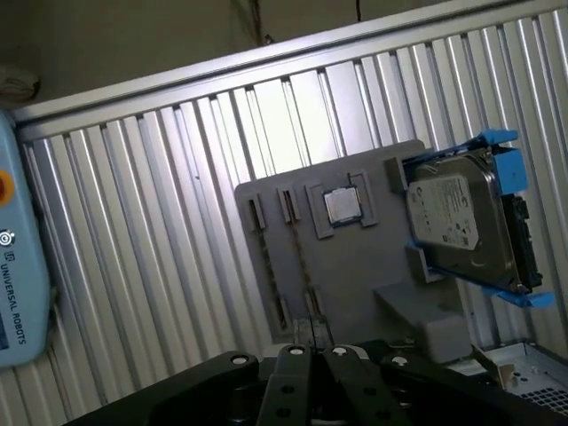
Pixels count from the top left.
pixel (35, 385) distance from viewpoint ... 376 mm.
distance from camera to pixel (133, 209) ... 371 mm.
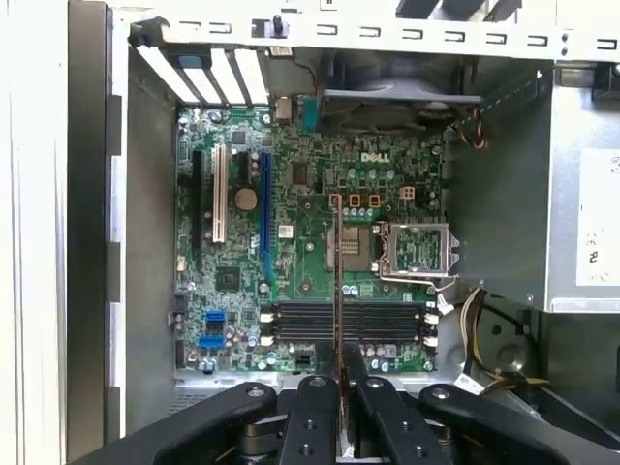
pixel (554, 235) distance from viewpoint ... 218 mm.
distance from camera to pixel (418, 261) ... 359 mm.
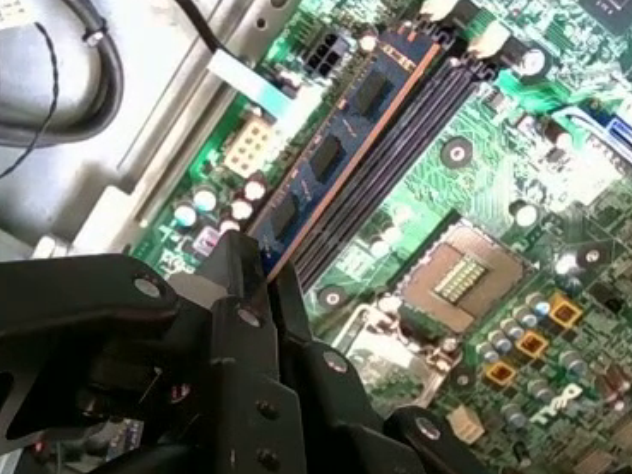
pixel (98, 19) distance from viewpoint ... 231 mm.
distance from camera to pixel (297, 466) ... 83 mm.
